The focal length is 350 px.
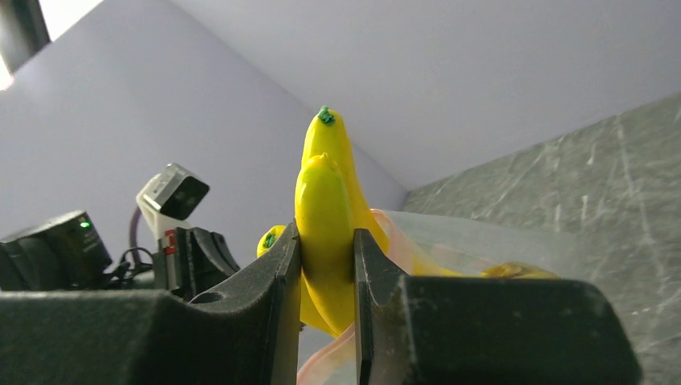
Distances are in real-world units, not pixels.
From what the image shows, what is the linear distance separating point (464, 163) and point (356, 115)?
29.0cm

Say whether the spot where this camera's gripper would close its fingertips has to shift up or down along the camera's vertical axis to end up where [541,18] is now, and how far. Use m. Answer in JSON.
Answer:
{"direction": "up", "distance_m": 0.274}

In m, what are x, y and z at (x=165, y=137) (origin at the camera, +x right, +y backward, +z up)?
(-0.396, -0.755, 0.116)

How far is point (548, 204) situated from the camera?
1.846 feet

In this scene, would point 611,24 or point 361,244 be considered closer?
point 361,244

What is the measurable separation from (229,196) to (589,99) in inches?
28.35

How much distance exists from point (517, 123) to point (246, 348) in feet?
2.372

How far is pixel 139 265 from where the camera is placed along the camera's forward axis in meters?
0.309

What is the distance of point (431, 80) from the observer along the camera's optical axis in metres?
0.690

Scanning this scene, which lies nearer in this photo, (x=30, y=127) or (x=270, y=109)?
(x=30, y=127)

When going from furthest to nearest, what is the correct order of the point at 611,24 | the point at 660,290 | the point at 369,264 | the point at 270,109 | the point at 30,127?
the point at 270,109 > the point at 30,127 > the point at 611,24 > the point at 660,290 > the point at 369,264

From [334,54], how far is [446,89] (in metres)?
0.252

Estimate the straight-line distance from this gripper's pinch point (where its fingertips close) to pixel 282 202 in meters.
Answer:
0.711

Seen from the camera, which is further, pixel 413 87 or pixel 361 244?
pixel 413 87

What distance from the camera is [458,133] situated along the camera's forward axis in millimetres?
767

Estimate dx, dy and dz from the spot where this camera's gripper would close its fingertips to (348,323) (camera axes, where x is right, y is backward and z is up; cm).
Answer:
(0.6, -0.7, -4.1)

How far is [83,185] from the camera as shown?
667 mm

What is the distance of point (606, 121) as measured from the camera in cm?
57.2

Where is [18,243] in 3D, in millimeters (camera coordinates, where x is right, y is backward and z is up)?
(-245, -257, -39)

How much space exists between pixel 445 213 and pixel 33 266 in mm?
706

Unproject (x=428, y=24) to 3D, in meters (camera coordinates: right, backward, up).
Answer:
(0.142, -0.602, 0.289)

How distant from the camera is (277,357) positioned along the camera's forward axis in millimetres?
84

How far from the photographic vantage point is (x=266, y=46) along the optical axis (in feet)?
2.717

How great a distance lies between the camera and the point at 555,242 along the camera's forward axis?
0.508 m

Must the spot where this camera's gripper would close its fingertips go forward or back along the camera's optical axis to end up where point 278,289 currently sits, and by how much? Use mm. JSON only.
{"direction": "back", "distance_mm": 63}

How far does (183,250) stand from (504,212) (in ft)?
1.809

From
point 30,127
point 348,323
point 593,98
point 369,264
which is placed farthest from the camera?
point 30,127
